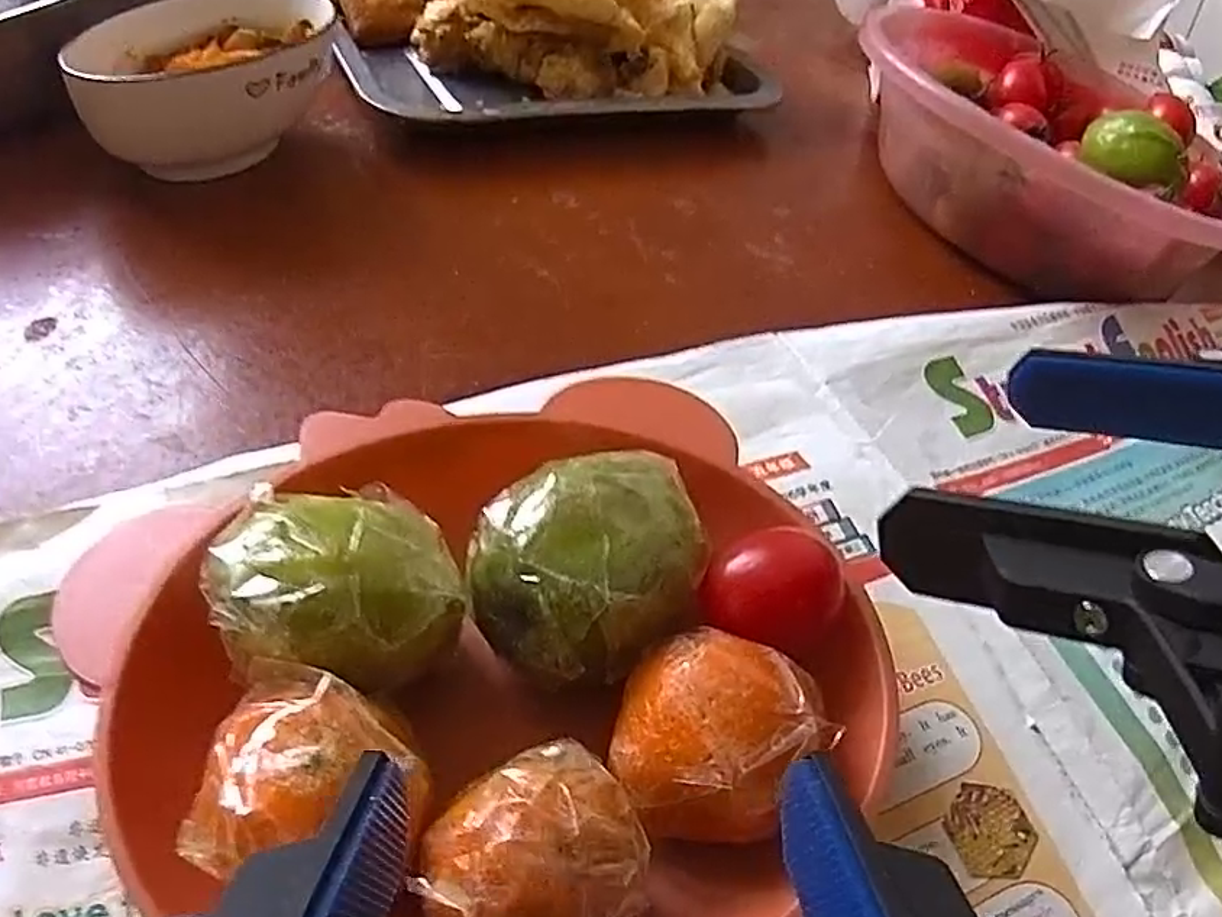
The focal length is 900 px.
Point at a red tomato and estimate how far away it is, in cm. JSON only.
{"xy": [779, 587], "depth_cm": 17.5}
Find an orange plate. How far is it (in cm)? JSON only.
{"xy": [723, 901], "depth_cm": 15.9}
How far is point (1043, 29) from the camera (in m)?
0.384
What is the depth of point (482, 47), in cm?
37.3
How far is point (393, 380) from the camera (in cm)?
25.0
